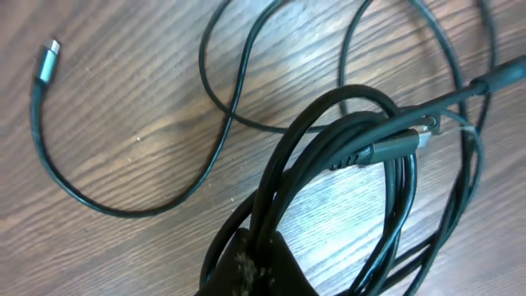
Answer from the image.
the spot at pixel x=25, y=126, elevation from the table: 0.000 m
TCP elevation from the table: 0.119 m
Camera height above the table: 0.199 m
